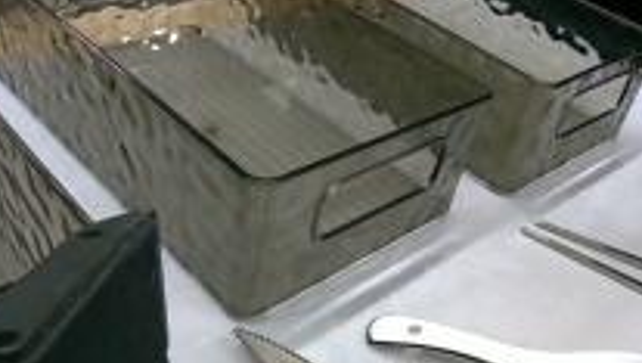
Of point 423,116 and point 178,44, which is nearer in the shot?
point 423,116

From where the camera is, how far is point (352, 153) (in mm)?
270

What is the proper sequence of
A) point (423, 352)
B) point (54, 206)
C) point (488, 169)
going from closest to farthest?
point (54, 206) → point (423, 352) → point (488, 169)

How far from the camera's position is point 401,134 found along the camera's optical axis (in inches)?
11.40

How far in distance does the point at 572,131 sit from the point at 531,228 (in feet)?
0.248

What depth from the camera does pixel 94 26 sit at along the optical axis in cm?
46.0

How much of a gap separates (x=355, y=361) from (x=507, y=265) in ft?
0.364

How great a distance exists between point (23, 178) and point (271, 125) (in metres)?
0.187

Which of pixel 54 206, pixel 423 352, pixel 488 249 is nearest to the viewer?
pixel 54 206

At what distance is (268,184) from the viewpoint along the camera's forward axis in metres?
0.247

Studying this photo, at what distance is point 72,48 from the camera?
325 mm

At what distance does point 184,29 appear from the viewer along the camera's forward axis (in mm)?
506

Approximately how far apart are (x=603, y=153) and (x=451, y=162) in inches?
6.91

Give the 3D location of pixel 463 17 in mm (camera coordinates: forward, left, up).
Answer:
(559, -120, 137)

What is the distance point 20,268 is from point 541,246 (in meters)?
0.260

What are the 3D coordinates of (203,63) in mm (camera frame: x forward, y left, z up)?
(469, 80, 80)

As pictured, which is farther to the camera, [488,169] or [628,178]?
[628,178]

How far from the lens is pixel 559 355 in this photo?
287mm

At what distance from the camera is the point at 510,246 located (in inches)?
14.22

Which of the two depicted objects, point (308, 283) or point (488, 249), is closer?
point (308, 283)

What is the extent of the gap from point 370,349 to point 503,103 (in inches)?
6.58

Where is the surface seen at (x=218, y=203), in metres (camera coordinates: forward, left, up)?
(0.268, 0.040, -0.009)

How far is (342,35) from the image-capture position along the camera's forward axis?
40.4 centimetres
